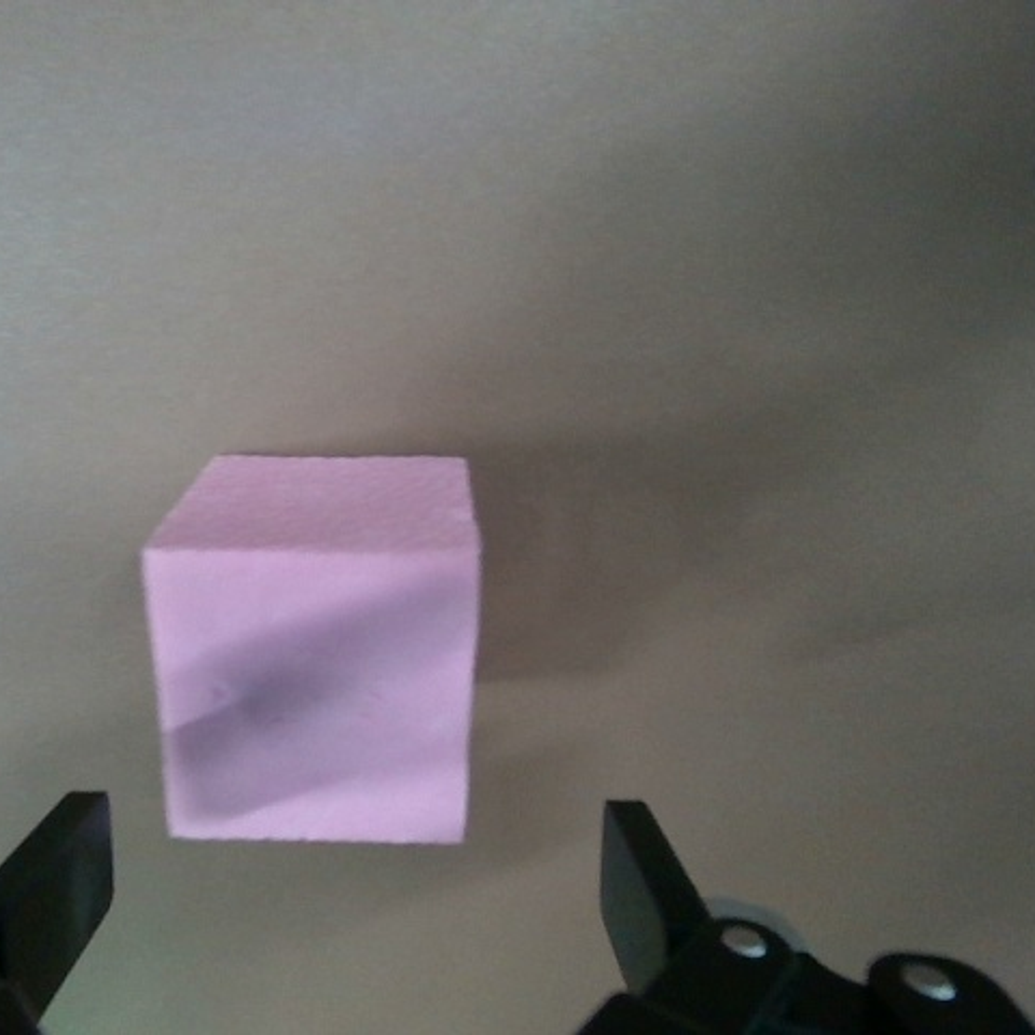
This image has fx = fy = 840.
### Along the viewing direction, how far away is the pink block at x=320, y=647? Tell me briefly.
That's 5.8 inches.

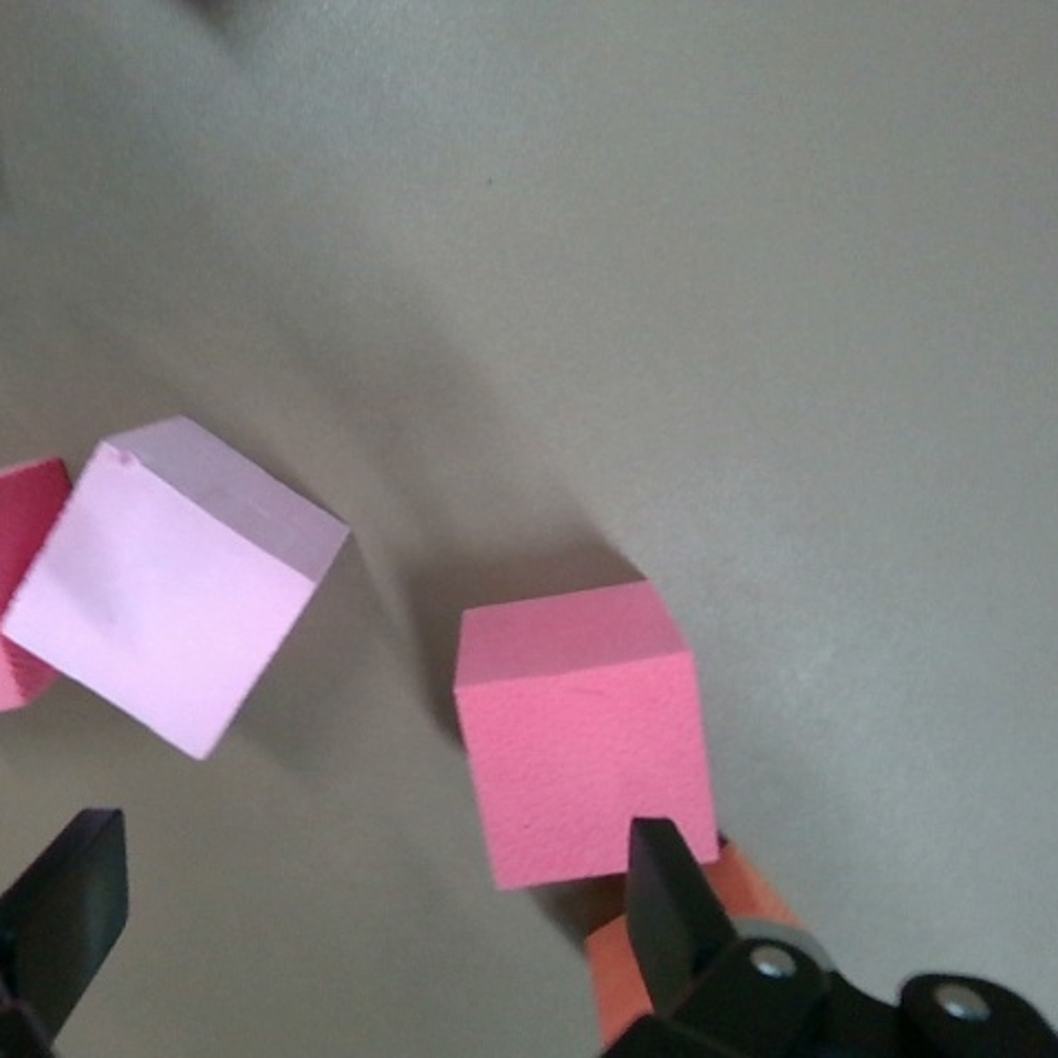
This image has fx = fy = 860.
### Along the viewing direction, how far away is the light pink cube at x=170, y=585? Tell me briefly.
That's 8.4 inches.

